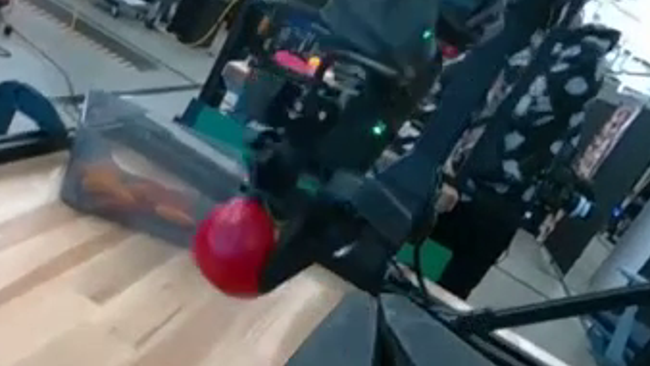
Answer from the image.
Query: Can I get the width of the red toy tomato at pixel column 235, row 234? Measure in centimeters.
Result: 5.2 cm
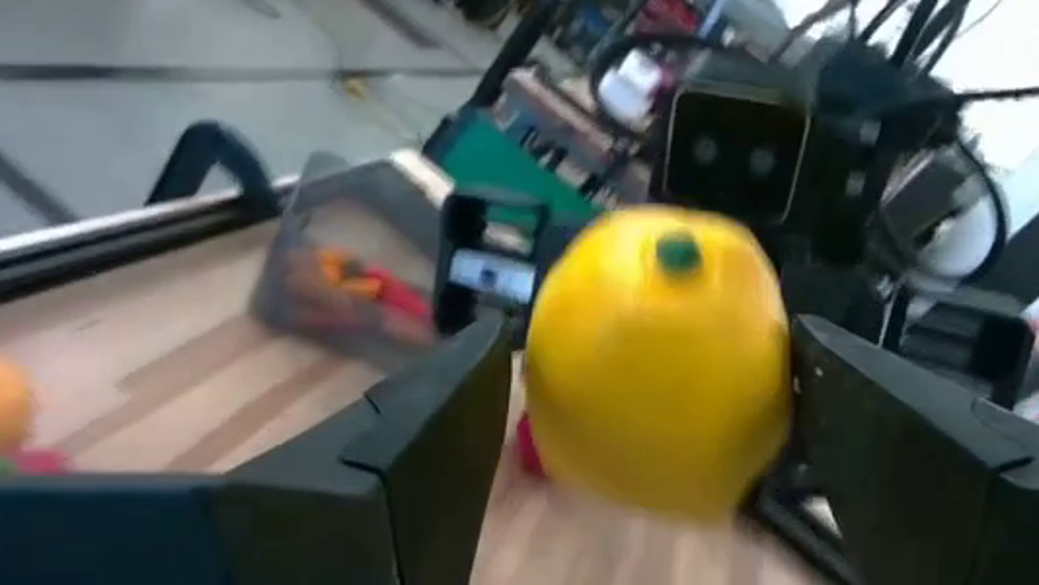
Query: Can I get the width of the yellow fruit at pixel column 657, row 348? Measure in centimeters.
Result: 4.2 cm
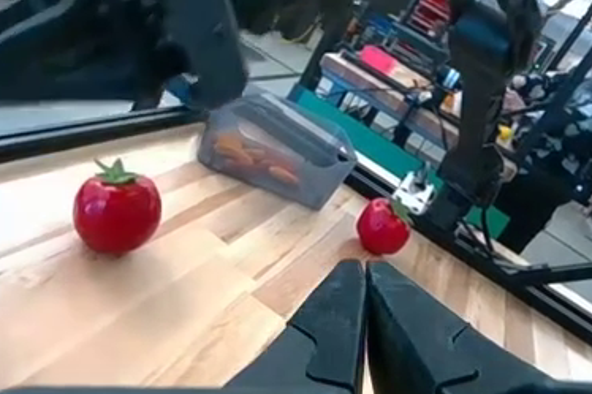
Query: Can I get the width of the tomato at pixel column 116, row 209? Measure in centimeters.
Result: 6.3 cm
